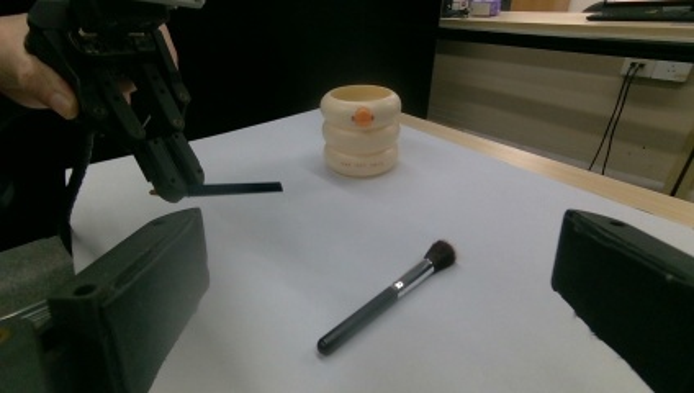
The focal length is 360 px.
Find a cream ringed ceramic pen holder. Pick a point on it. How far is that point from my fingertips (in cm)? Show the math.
Where the fingertips would meet: pixel (374, 216), depth ≈ 11.2 cm
Cream ringed ceramic pen holder: pixel (360, 107), depth ≈ 41.3 cm
Ahead = object depth - fingertip depth = 41.3 - 11.2 = 30.1 cm
Right of the fingertips ≈ 0.8 cm
Down from the fingertips ≈ -10.9 cm
Total distance = √(ahead² + right² + down²) = √(30.1² + 0.8² + (-10.9)²) = 32.0 cm
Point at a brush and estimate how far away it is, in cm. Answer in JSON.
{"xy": [439, 257], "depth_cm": 30.5}
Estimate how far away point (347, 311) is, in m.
0.27
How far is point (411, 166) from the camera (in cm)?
48.6
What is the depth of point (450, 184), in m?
0.44
